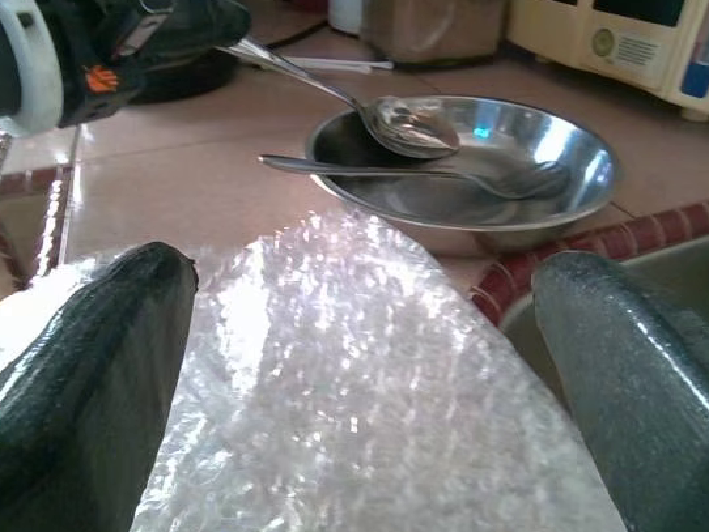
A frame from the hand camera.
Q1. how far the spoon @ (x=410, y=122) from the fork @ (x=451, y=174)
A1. 2 inches.

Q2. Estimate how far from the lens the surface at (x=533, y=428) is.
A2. 5 inches.

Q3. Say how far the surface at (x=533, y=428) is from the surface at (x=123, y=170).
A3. 12 inches.

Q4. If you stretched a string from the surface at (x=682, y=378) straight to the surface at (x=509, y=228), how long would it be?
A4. 7 inches.

